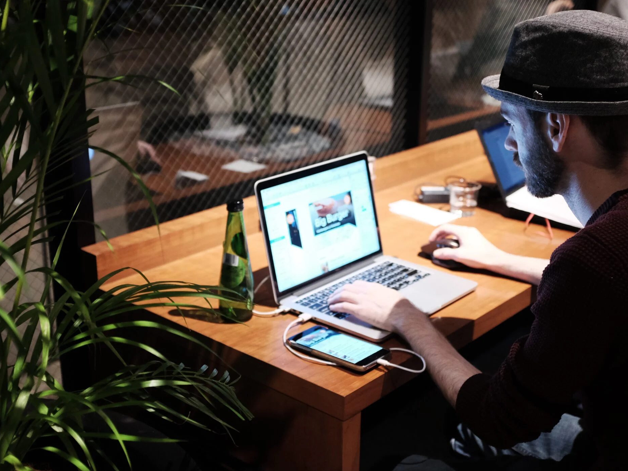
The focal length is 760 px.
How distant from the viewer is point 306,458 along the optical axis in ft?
4.88

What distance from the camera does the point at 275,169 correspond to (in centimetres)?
236

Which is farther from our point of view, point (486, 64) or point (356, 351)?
point (486, 64)

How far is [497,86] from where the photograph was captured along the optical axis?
146 centimetres

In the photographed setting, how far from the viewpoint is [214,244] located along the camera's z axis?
206 cm

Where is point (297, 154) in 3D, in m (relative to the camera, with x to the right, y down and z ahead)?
(-0.05, -0.26, 2.41)

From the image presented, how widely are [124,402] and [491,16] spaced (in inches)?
101

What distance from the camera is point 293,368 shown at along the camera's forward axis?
144 cm

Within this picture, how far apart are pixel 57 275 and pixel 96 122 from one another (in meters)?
0.24

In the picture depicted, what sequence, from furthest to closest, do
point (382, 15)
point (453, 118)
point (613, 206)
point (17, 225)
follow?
1. point (453, 118)
2. point (382, 15)
3. point (17, 225)
4. point (613, 206)

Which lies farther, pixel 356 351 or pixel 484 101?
pixel 484 101

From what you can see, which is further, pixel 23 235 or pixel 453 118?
pixel 453 118

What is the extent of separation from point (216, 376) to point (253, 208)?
0.68 metres

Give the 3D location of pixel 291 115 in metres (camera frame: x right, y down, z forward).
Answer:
(-0.07, -0.37, 2.34)

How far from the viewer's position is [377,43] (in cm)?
259

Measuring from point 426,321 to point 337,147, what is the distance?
1179mm

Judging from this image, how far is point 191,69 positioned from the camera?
6.62ft

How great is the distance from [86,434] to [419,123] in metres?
2.02

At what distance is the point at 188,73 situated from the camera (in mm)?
2014

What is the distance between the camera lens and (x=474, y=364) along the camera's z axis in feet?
8.56

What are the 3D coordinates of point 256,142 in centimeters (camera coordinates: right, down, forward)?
(-17, -27, 227)

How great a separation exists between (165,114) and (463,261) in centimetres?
86

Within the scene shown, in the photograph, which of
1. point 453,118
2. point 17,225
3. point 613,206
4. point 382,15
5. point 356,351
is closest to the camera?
point 613,206
